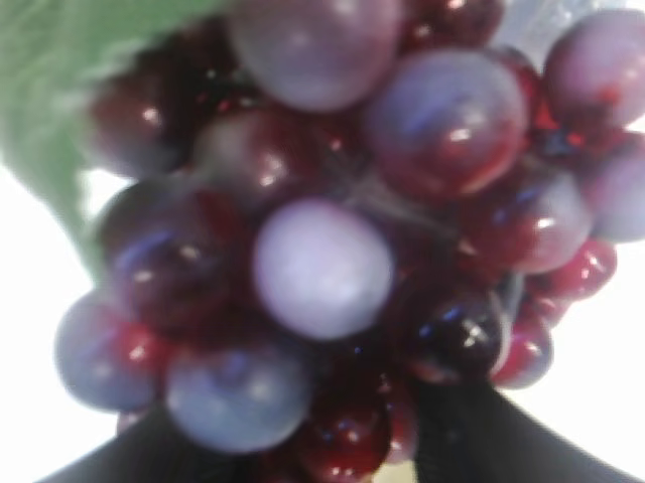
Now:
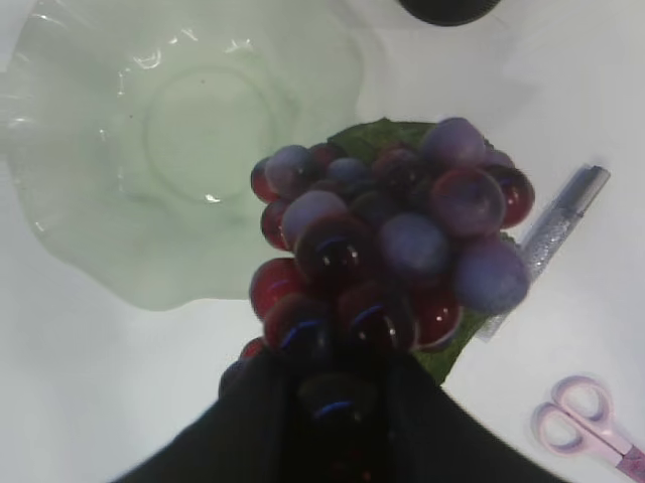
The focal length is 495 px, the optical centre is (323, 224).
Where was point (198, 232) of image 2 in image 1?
out of view
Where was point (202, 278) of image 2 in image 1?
out of view
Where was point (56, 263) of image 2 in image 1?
out of view
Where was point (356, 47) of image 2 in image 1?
out of view
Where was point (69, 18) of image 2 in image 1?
out of view
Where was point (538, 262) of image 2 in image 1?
out of view
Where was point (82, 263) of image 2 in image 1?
out of view
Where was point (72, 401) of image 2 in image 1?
out of view
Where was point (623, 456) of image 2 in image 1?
out of view
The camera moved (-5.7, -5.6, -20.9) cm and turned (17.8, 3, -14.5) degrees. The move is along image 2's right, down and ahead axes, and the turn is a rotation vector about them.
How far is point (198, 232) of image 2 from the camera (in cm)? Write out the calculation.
In image 1: out of view, so can't triangulate
Depth ~ 33.4 cm
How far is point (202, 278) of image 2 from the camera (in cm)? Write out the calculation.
In image 1: out of view, so can't triangulate
Depth ~ 31.0 cm
